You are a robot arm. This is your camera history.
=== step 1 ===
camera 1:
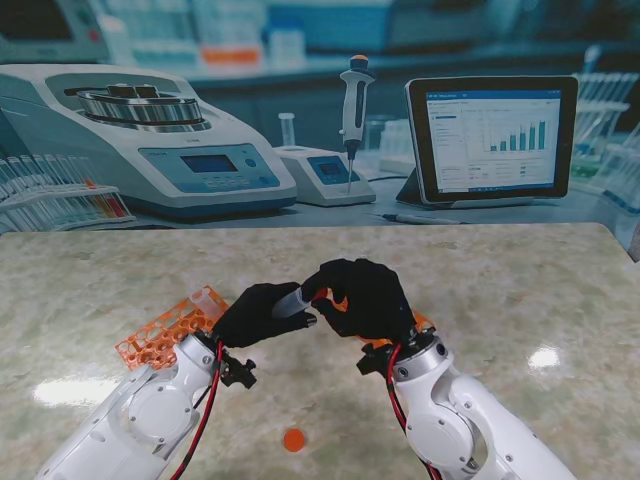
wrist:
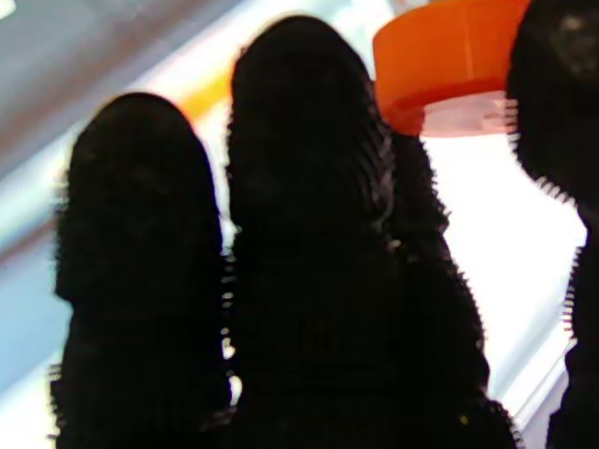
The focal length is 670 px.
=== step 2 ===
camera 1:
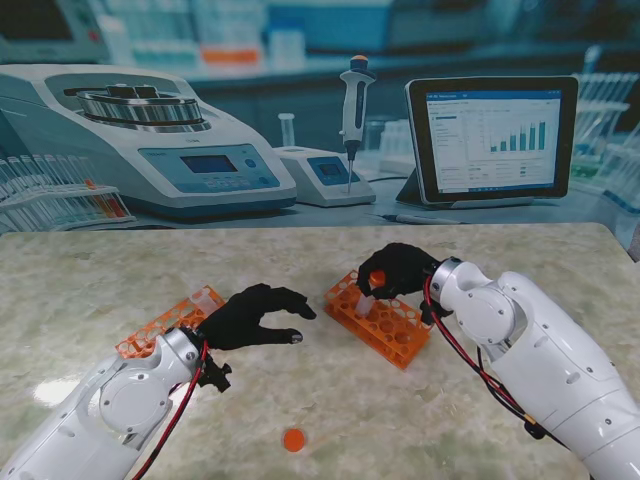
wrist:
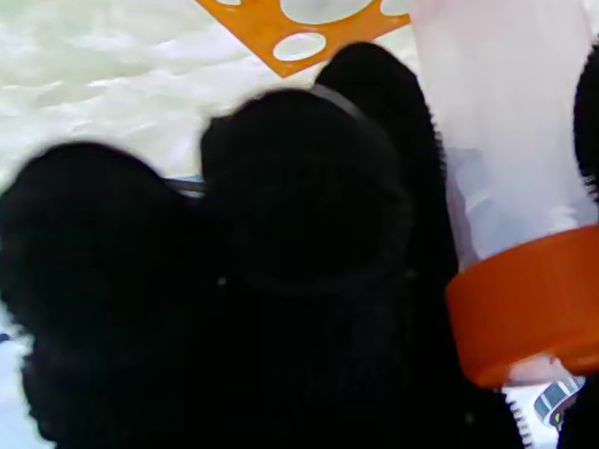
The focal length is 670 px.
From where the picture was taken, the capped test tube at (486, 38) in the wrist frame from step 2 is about 108 mm away.
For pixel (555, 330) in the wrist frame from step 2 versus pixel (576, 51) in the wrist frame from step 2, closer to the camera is pixel (555, 330) in the wrist frame from step 2.
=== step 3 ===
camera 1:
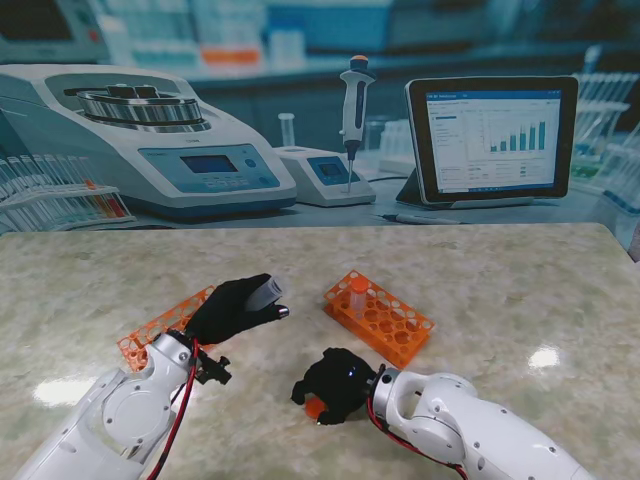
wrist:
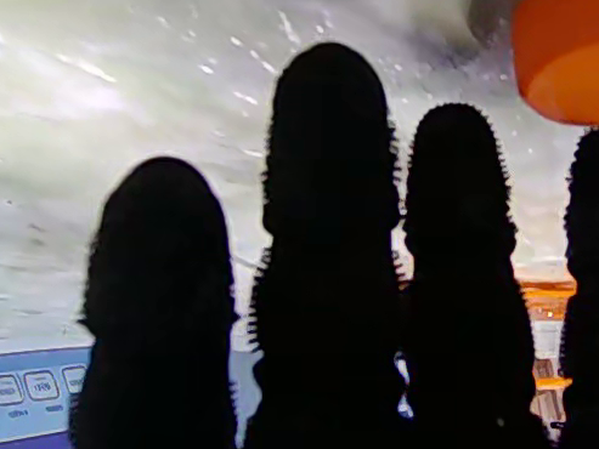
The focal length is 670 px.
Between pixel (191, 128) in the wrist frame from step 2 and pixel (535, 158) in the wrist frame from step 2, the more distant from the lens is pixel (191, 128) in the wrist frame from step 2.
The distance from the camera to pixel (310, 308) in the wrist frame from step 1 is 92 mm.
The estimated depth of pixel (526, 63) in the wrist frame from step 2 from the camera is 104 mm.
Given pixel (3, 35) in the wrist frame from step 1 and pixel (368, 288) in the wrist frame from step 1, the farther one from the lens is pixel (3, 35) in the wrist frame from step 1.
